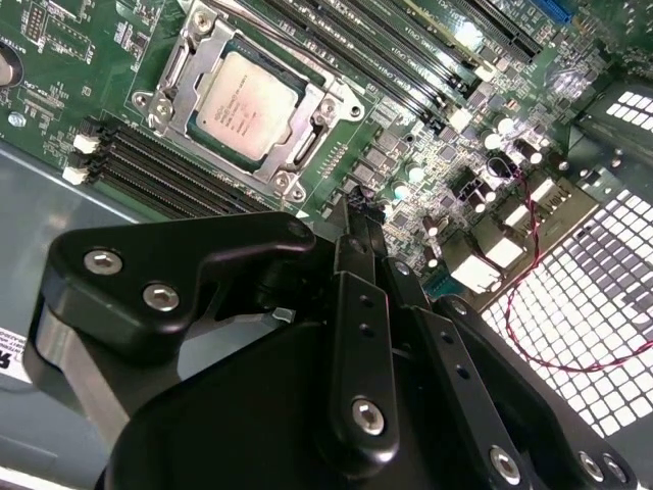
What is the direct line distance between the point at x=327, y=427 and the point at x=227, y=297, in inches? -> approximately 1.9 in
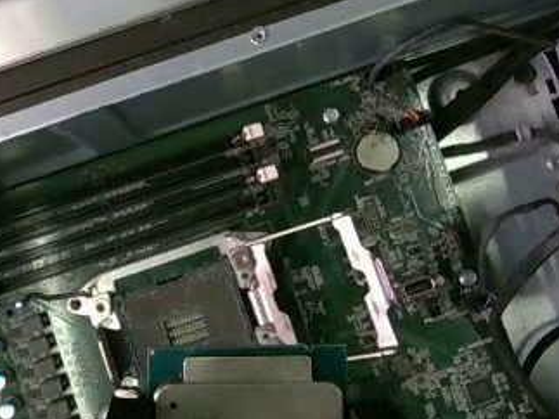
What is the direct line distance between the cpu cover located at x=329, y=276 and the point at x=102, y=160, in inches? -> approximately 4.8 in
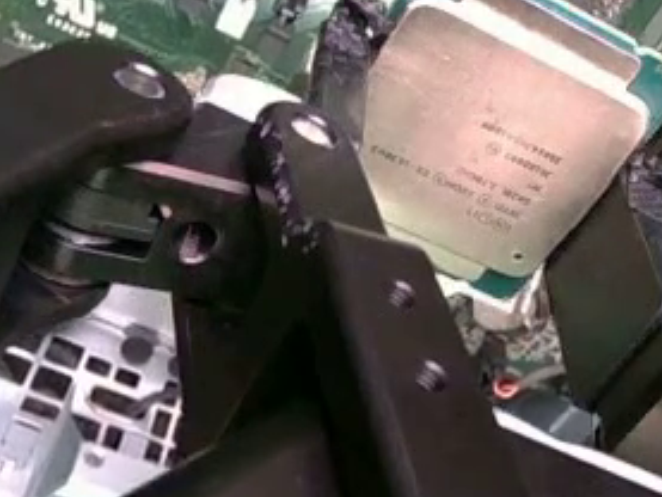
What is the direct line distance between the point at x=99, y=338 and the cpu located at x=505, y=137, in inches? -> approximately 8.3 in
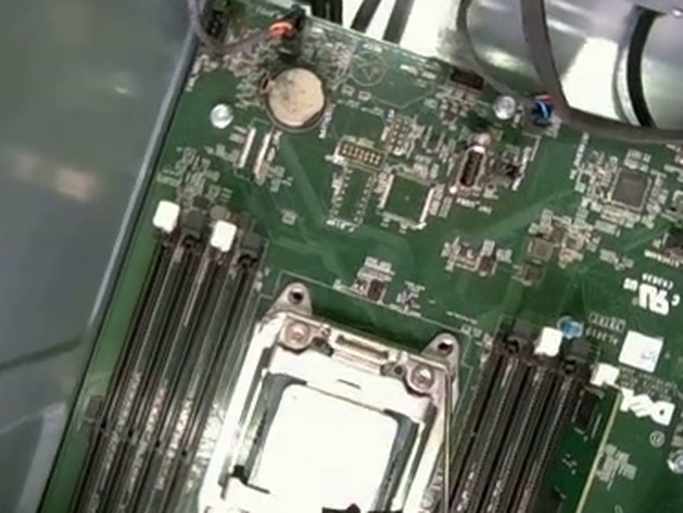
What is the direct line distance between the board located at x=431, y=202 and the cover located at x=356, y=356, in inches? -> approximately 2.4 in
